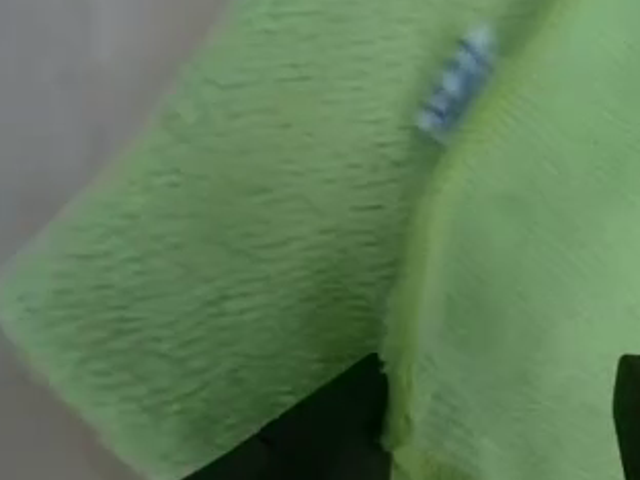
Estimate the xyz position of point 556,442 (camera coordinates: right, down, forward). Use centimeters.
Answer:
(4.5, 3.9, 12.0)

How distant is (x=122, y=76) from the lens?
11.5cm

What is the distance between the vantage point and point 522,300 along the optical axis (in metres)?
0.122

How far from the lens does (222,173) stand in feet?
0.381

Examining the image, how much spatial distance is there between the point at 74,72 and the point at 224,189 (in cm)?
2.9

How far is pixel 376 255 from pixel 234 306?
0.026 meters

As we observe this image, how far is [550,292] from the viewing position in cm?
12.4

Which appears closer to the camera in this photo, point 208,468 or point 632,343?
point 208,468

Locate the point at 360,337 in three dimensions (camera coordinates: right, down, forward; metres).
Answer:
(0.007, 0.017, 0.119)

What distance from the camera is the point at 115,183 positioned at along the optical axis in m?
0.114

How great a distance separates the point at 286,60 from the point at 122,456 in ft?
0.232

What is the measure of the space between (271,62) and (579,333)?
0.077 metres

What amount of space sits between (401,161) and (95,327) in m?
0.058

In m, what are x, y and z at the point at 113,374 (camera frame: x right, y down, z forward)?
(-0.032, 0.022, 0.112)

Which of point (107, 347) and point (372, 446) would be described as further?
point (107, 347)

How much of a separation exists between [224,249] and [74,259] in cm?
2.2

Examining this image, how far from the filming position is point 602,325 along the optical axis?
0.413ft

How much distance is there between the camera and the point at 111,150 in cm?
11.5

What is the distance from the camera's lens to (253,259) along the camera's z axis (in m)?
0.116

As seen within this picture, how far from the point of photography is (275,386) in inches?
4.58

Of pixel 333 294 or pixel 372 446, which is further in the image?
pixel 333 294
